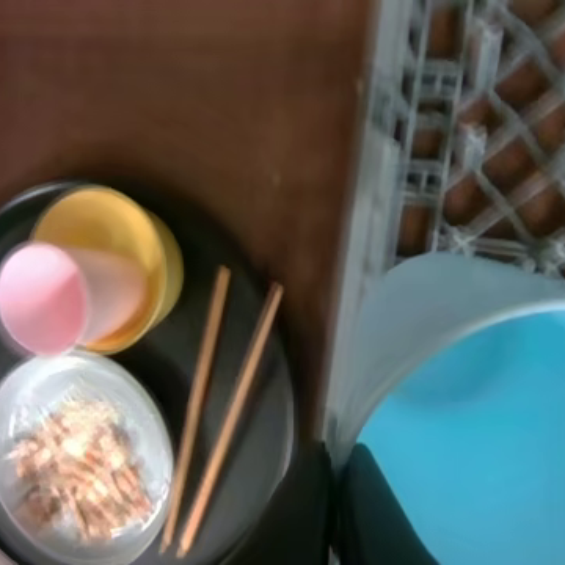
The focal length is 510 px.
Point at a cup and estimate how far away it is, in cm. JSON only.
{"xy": [66, 291], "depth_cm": 33.4}
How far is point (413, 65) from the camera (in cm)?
34.7
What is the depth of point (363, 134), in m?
0.273
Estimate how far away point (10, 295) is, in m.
0.345
